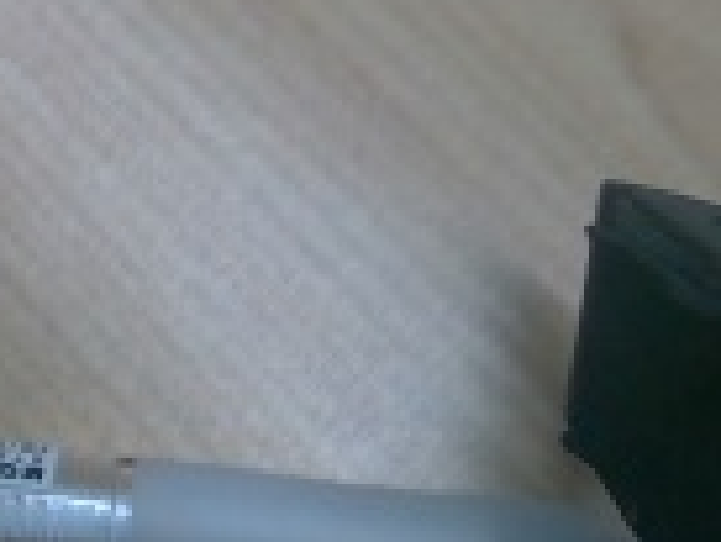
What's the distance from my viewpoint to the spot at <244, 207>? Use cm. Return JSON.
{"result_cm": 11.7}

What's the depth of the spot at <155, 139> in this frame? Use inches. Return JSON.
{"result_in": 4.6}

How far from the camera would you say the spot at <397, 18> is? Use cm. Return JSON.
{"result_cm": 12.6}

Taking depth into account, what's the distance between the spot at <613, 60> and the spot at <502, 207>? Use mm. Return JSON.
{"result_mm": 21}

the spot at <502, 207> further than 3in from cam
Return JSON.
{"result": true}

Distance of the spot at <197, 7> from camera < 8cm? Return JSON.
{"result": false}

